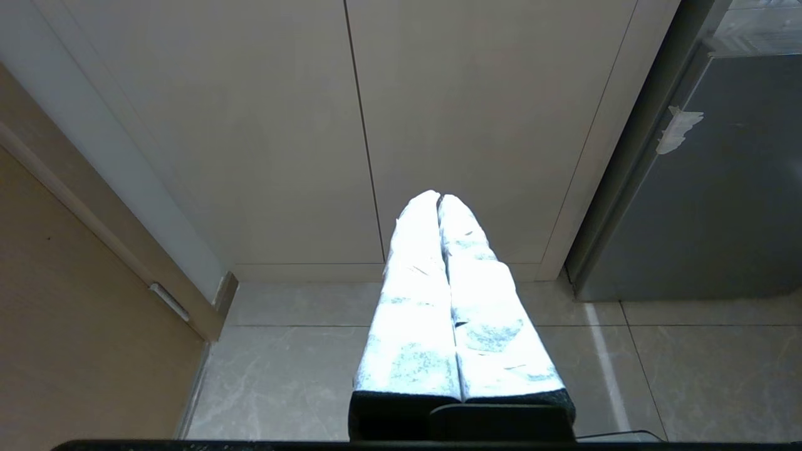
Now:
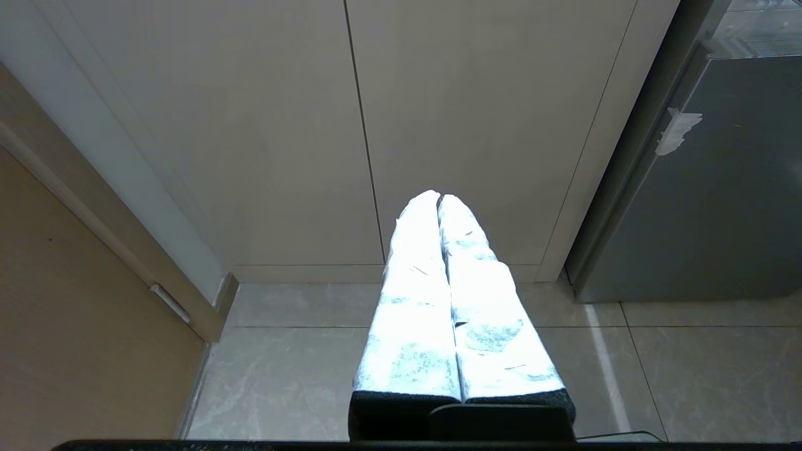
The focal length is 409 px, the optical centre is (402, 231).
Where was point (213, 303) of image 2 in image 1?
[212, 302]
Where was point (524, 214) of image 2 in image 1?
[524, 213]
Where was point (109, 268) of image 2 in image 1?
[108, 267]
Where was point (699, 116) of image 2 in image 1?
[700, 115]
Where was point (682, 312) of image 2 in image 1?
[682, 311]
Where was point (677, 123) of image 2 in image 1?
[678, 122]
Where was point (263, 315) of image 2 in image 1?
[263, 314]
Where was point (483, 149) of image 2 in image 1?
[483, 148]
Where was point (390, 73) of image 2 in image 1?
[390, 71]
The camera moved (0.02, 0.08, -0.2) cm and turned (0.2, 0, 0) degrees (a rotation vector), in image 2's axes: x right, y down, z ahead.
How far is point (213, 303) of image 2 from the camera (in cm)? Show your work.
In image 1: (212, 302)
Lens distortion: small
With the camera's turn undone = (212, 302) rotated by (-0.2, 0, 0) degrees = (212, 303)
Shift in x = 212 - 213 = -1 px, too small to triangulate
Depth by eye: about 122.6 cm
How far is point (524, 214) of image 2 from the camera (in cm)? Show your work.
In image 1: (524, 213)
Lens distortion: small
With the camera's turn undone = (524, 213) rotated by (-0.2, 0, 0) degrees = (524, 214)
Shift in x = 524 - 524 = 0 px, too small to triangulate
Depth by eye: about 103.7 cm
